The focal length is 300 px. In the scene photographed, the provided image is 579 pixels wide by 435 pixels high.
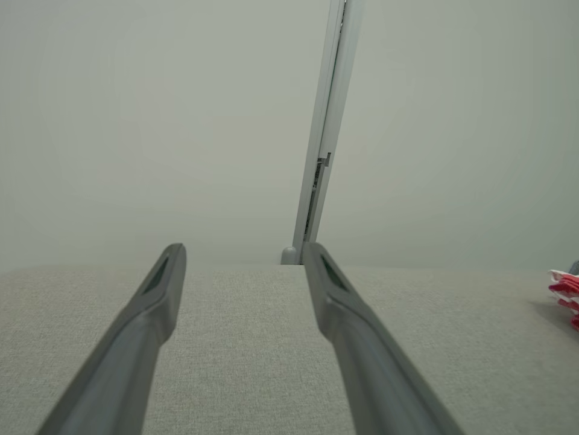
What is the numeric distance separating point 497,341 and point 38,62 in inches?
36.06

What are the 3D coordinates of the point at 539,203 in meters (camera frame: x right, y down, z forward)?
(0.739, -0.041, 0.950)

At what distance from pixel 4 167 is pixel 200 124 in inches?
18.63

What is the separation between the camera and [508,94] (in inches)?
31.60

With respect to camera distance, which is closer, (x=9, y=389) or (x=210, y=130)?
(x=9, y=389)

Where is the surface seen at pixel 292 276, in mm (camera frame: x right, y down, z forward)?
(4, 88, 446)

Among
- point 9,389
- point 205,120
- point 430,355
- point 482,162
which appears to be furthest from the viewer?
point 482,162

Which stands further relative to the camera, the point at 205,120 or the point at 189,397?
the point at 205,120

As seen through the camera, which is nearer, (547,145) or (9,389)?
(9,389)

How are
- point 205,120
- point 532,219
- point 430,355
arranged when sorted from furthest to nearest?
point 532,219 → point 205,120 → point 430,355

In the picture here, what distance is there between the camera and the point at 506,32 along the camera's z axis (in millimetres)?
745

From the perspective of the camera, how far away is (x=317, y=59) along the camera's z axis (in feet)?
2.21

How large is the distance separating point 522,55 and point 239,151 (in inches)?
28.53

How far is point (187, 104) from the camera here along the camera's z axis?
0.65 metres

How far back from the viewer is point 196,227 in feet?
2.46

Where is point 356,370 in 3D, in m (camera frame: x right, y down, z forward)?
(0.015, 0.034, 0.066)

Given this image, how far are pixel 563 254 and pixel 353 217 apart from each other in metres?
0.77

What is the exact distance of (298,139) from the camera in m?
0.73

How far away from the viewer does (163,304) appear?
0.08 m

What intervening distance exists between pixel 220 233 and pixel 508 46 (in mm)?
834

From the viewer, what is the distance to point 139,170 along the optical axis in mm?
670

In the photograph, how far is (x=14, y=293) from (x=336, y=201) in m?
0.69

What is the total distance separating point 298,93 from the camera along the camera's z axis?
692 mm
